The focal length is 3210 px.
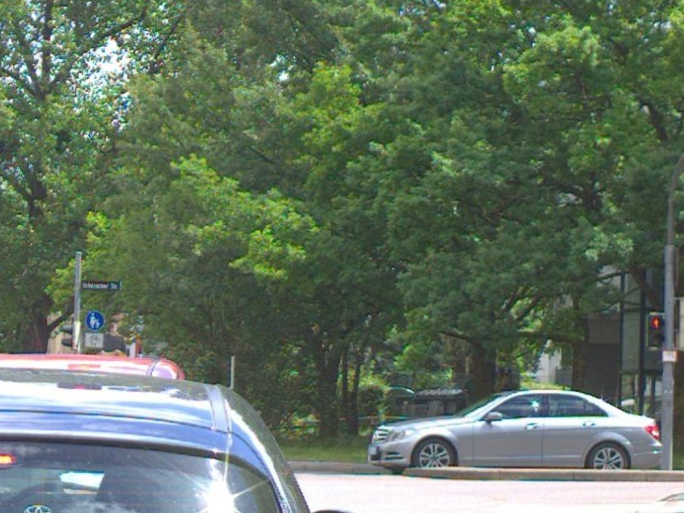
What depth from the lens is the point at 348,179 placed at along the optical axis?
218ft

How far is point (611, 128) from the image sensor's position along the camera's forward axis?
2244 inches

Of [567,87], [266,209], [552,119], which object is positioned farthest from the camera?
[266,209]

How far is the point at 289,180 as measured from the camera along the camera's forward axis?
7055cm

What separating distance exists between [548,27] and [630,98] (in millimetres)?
2481

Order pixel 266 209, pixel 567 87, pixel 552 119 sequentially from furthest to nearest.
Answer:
pixel 266 209, pixel 552 119, pixel 567 87

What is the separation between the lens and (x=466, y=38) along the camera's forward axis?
204ft

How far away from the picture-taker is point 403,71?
67745mm

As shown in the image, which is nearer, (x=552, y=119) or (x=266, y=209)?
(x=552, y=119)

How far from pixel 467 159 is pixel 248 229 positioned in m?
10.2

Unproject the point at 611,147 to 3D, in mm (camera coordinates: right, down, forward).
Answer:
(4690, -1884, 56700)

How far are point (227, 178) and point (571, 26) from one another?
815 centimetres

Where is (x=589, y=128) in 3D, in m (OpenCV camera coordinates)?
(4.55, -2.33, 59.73)

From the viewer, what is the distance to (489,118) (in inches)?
2265

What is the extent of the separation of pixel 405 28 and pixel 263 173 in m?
11.2

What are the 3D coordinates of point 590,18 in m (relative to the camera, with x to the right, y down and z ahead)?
(4.68, -4.47, 61.51)

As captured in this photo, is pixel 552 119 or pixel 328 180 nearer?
pixel 552 119

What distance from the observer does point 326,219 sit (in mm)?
64385

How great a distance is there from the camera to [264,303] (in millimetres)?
70690

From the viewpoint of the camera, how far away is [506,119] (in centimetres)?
6516

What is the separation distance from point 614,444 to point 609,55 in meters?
9.08

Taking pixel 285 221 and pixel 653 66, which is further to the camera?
pixel 285 221

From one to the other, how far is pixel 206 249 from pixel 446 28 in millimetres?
9968
